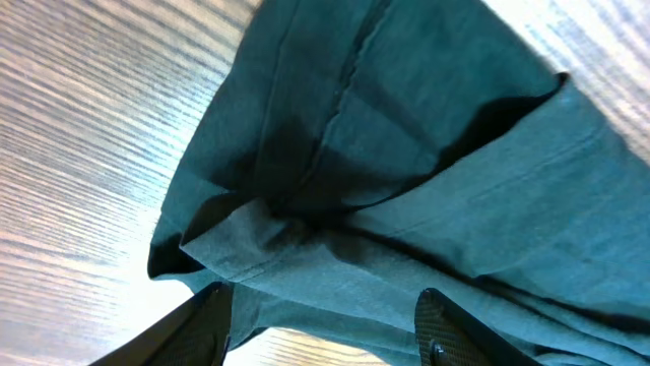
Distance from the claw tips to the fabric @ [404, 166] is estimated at 68 mm.
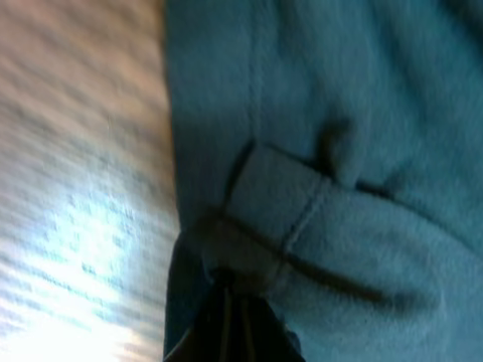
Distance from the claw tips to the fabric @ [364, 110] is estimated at 65 mm.
